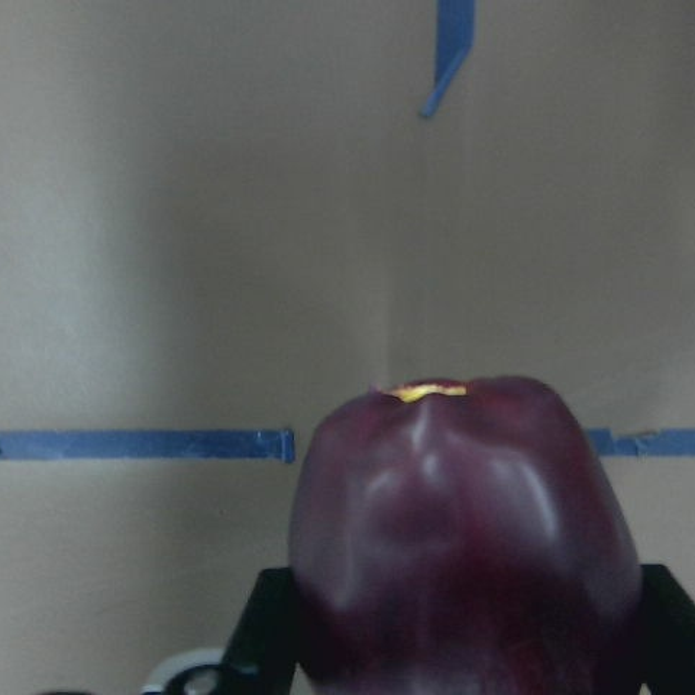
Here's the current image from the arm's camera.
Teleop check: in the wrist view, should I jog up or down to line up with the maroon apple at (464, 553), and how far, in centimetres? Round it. up by 2
